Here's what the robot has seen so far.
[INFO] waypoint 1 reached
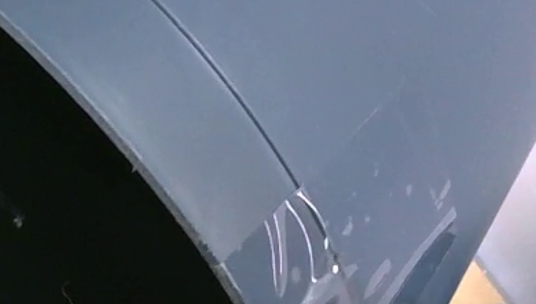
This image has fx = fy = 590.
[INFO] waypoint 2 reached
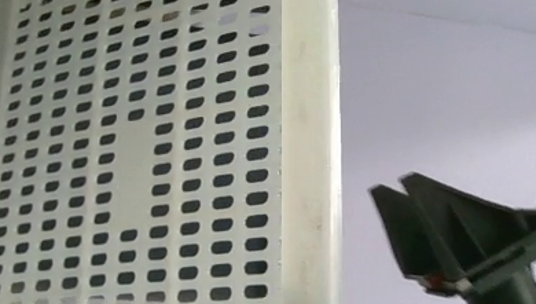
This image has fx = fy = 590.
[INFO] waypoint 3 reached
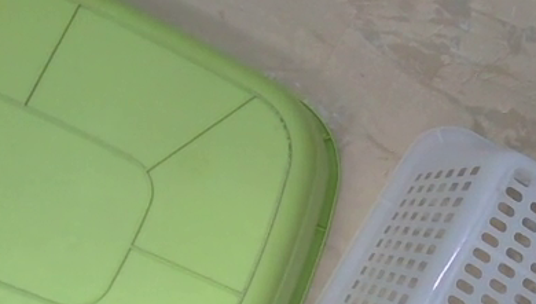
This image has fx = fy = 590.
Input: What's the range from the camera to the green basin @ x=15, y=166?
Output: Approximately 32.7 cm.
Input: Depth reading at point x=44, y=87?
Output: The depth is 33.7 cm.
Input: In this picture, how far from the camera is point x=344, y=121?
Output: 41.8 cm or so.
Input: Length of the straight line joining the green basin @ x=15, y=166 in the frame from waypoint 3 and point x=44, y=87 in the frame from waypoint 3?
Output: Approximately 4.5 cm.
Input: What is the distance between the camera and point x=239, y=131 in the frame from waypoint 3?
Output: That's 33.2 cm.
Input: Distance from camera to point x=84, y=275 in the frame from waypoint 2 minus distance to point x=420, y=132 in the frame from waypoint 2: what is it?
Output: Approximately -72.2 cm.
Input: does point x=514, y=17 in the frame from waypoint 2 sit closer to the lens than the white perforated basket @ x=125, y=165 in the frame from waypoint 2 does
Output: no
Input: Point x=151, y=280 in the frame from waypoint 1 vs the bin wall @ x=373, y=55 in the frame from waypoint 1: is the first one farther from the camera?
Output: yes
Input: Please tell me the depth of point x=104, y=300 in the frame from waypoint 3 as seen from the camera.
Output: Estimated at 31.1 cm.
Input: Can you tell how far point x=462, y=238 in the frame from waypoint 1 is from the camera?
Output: Somewhere near 15.1 cm.
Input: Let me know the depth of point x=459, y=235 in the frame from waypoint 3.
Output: Estimated at 30.1 cm.
